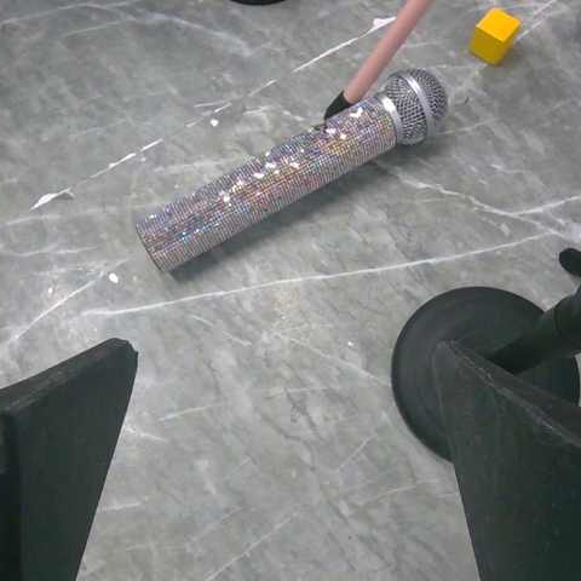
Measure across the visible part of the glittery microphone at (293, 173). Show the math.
Actual size ≈ 22.6 cm
Endpoints: (151, 256), (442, 87)
Size in the image = √((442 − 151)² + (256 − 87)²) = 337 px
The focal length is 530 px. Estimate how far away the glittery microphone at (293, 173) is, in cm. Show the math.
Depth = focal length × actual size ÷ size in the image = 530 × 22.6 ÷ 337 = 35.5 cm
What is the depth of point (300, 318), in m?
0.35
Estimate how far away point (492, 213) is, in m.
0.37
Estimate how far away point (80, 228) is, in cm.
38.5
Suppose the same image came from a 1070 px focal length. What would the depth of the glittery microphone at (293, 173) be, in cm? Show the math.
Depth = focal length × actual size ÷ size in the image = 1070 × 22.6 ÷ 337 = 71.8 cm
